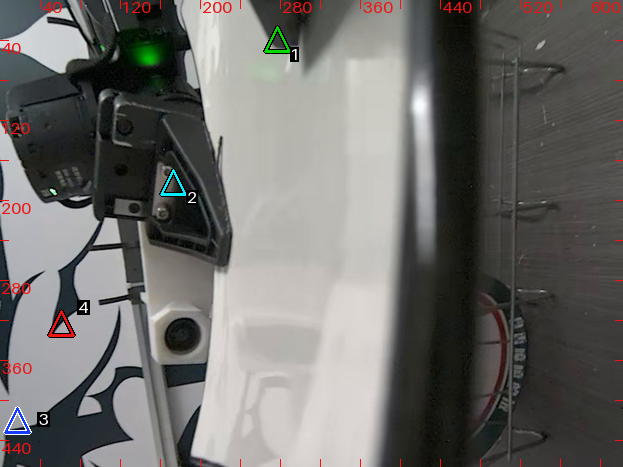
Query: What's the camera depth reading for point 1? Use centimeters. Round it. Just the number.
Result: 9
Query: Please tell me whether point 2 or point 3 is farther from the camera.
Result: point 3
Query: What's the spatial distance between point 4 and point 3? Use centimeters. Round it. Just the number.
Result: 16
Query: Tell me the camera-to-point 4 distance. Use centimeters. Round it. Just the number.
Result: 80
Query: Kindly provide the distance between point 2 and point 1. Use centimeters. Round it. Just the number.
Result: 18
